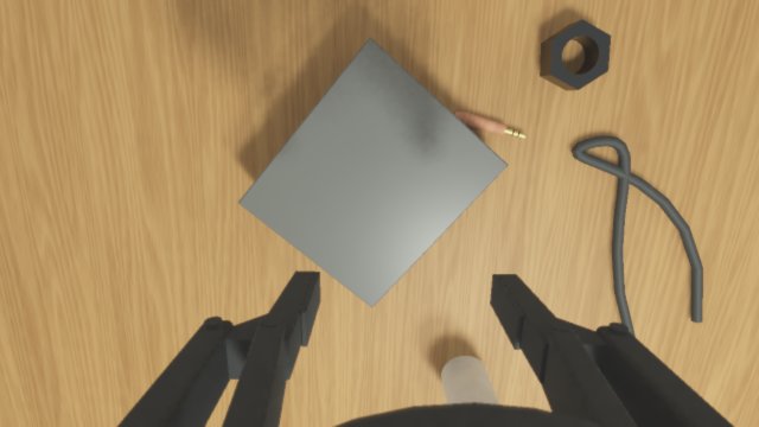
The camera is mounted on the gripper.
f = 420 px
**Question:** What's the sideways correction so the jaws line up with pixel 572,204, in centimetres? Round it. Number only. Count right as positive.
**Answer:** 11

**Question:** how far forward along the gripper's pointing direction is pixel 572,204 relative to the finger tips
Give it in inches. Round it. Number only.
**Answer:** 5

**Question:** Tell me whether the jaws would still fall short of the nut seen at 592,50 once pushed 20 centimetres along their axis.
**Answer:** No.

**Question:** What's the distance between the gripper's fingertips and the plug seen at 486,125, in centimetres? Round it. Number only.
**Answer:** 14

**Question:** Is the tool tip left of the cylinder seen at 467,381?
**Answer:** Yes.

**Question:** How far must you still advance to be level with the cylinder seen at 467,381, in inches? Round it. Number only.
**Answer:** 4

